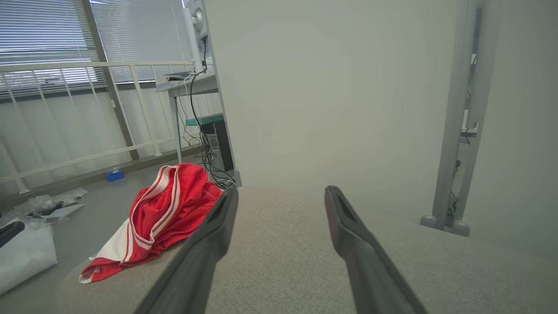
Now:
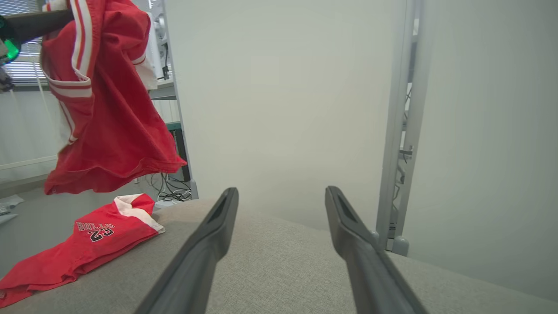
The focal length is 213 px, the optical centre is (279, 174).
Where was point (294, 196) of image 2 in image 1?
[340, 182]
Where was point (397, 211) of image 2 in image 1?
[455, 198]
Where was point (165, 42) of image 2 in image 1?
[203, 36]
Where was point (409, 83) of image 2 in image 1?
[473, 55]
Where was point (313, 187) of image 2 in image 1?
[361, 173]
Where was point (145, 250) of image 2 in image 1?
hidden
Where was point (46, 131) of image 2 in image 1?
[101, 130]
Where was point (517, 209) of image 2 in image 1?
out of view
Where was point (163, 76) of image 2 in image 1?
[203, 70]
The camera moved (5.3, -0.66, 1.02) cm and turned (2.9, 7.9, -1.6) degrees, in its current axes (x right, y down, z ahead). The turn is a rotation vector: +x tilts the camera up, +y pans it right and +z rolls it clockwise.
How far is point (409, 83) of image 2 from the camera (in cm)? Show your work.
Match in image 1: (473, 55)
Lens distortion: too large to triangulate
Depth: about 49.4 cm
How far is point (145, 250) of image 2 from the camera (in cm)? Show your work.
Match in image 1: hidden, so can't triangulate
Depth: about 36.7 cm
